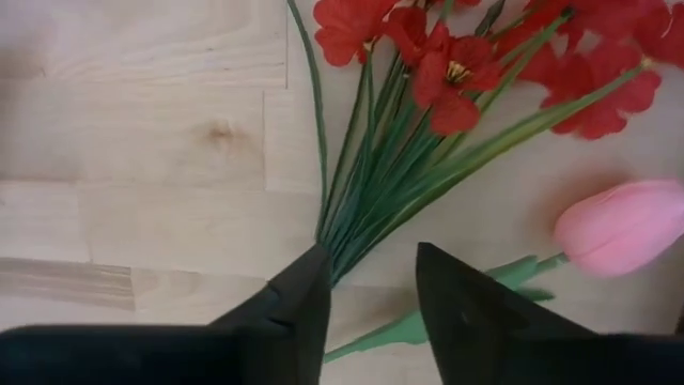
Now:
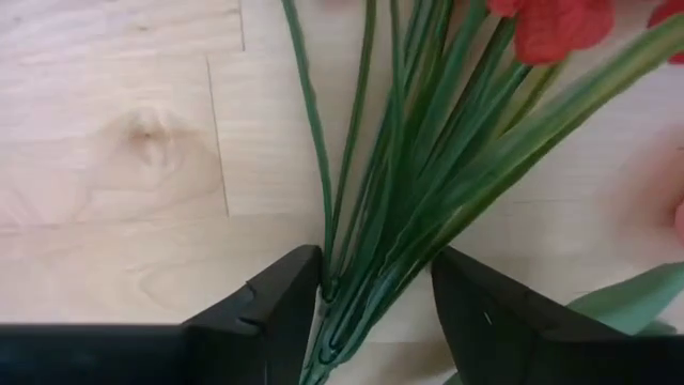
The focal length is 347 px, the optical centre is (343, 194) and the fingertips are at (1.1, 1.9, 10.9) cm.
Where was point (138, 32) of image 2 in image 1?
[223, 71]
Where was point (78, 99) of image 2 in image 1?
[182, 108]
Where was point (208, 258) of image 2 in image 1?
[250, 215]
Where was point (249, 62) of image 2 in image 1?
[288, 96]
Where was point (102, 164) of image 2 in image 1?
[189, 149]
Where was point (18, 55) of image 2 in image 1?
[150, 78]
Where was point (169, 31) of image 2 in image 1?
[242, 72]
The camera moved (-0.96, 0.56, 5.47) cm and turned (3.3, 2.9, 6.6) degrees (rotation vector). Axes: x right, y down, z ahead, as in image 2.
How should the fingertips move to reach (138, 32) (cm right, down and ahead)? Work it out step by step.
In image 1: (223, 71)
Lens distortion: small
With the camera's turn undone = (223, 71) rotated by (-3.3, -2.9, -6.6) degrees = (193, 106)
Disparity in y = 106 - 32 = 74 px
Pixels from centre = 106 - 194 = -88 px
Depth = (focal length × move down - pixels from centre × move ahead) / disparity = (347 × 0.56 - (-88) × 5.47) / 74 = (194.32 - (-481.36)) / 74 = 675.68 / 74 = 9.1 cm
Right of the camera = (x - centre x) × depth / focal length = (138 - 343) × 9.1 / 347 = -5.4 cm
Down from the camera = (y - centre y) × depth / focal length = (32 - 194) × 9.1 / 347 = -4.2 cm
Offset = (right, down, depth) - fingertips = (-5.4, -4.2, 9.1) - (1.1, 1.9, 10.9) = (-6.5, -6.1, -1.8) cm
Would closing now pinch that exact spot? no
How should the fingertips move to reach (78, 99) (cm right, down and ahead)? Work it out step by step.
In image 1: (182, 108)
Lens distortion: small
With the camera's turn undone = (182, 108) rotated by (-3.3, -2.9, -6.6) degrees = (154, 147)
Disparity in x = 154 - 78 = 76 px
Pixels from centre = 154 - 343 = -189 px
Depth = (focal length × move right - pixels from centre × move ahead) / disparity = (347 × (-0.96) - (-189) × 5.47) / 76 = (-333.12 - (-1033.83)) / 76 = 700.71 / 76 = 9.2 cm
Right of the camera = (x - centre x) × depth / focal length = (78 - 343) × 9.2 / 347 = -7.0 cm
Down from the camera = (y - centre y) × depth / focal length = (99 - 194) × 9.2 / 347 = -2.5 cm
Offset = (right, down, depth) - fingertips = (-7.0, -2.5, 9.2) - (1.1, 1.9, 10.9) = (-8.1, -4.4, -1.7) cm
Would closing now pinch that exact spot? no
